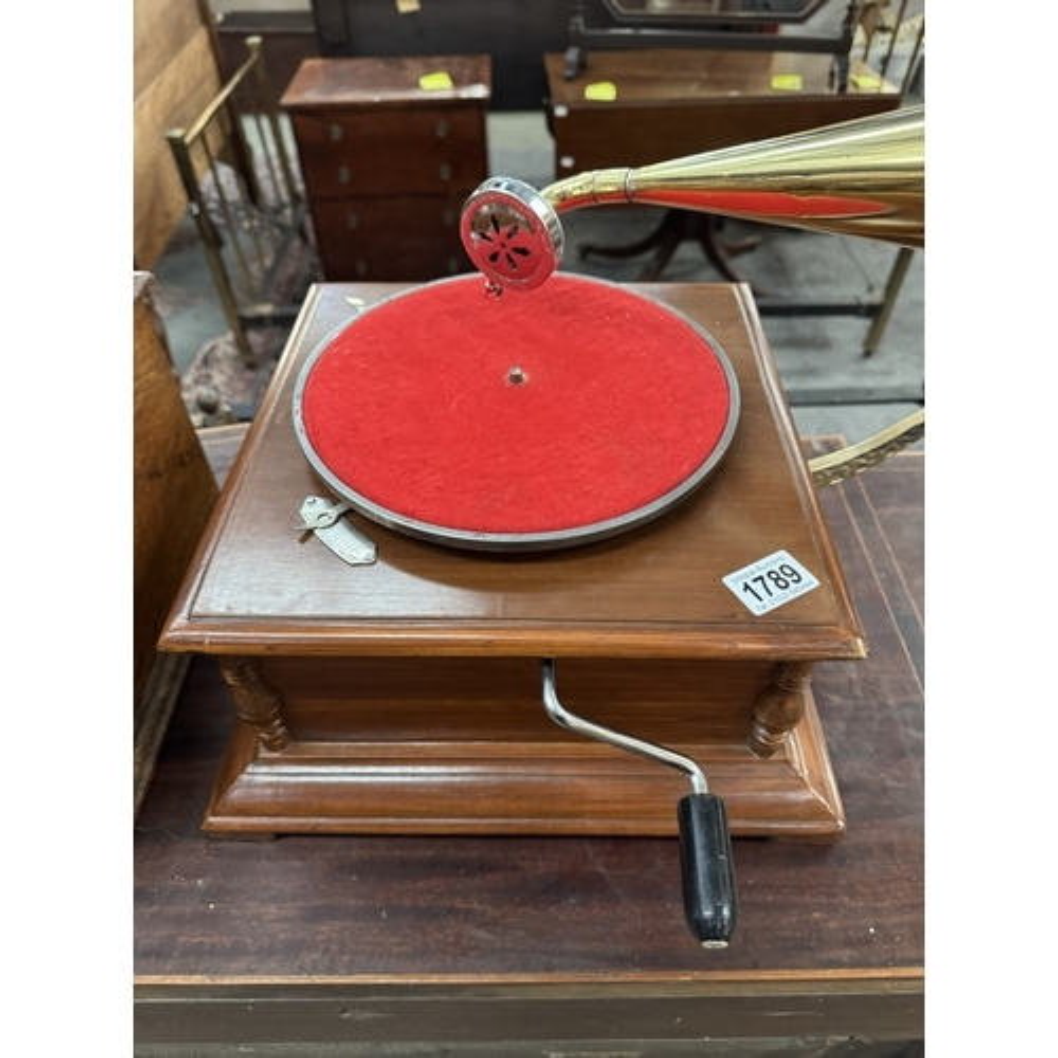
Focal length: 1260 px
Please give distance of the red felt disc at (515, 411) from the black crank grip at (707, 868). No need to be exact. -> In the real scene, the red felt disc at (515, 411) and the black crank grip at (707, 868) are separated by 28 centimetres, point to point.
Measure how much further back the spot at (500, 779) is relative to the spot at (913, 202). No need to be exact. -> Depth-wise, the spot at (500, 779) exceeds the spot at (913, 202) by 12 centimetres.
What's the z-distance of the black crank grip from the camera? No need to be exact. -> Seen from the camera, the black crank grip lies at a depth of 61 centimetres.
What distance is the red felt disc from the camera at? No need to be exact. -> Seen from the camera, the red felt disc lies at a depth of 72 centimetres.
